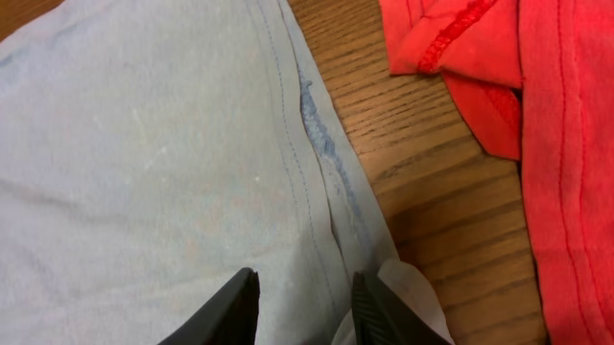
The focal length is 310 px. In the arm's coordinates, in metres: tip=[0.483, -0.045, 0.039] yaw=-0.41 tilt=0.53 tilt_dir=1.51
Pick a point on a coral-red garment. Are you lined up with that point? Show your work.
Coral-red garment: at (439, 36)
Where the gripper would land: (324, 256)
Error right in the picture: about 0.049 m
Error up in the picture: about 0.091 m
Picture right, in the arm's axes = (cos(yaw), sin(yaw)) = (cos(-0.41), sin(-0.41)) = (0.917, -0.399)
Picture up, in the arm's axes = (-sin(yaw), cos(yaw)) = (0.399, 0.917)
Move = error right * picture right + error up * picture up = 0.049 * (0.917, -0.399) + 0.091 * (0.399, 0.917) = (0.081, 0.064) m
New position = tip + move = (0.483, -0.045) + (0.081, 0.064) = (0.564, 0.019) m
Length of the move = sqrt(0.081^2 + 0.064^2) = 0.103 m
Lined up (within 0.02 m)? 0.103 >= 0.02, so no
